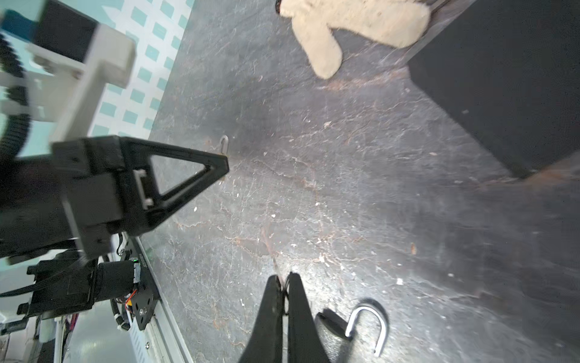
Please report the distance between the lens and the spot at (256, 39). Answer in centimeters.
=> 32 cm
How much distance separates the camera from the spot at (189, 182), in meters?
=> 0.19 m
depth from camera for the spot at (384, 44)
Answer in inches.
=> 8 in
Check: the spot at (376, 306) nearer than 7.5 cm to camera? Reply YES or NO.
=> NO
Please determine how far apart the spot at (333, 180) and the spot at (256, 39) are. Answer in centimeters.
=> 26 cm
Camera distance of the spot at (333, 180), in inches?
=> 8 in
